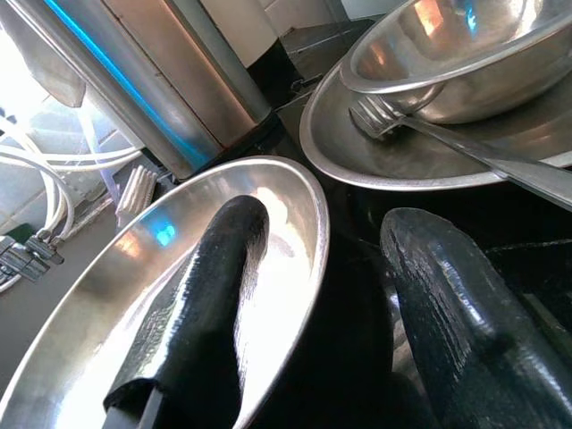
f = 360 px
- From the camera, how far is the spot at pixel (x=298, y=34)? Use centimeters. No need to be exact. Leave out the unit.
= 47
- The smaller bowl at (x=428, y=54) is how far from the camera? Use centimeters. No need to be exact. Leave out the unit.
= 19
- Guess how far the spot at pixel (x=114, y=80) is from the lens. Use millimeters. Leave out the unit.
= 262
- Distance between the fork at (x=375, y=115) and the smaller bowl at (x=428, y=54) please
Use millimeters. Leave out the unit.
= 43
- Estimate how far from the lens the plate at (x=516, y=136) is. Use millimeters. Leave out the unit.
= 150
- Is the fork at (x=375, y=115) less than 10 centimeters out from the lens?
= no
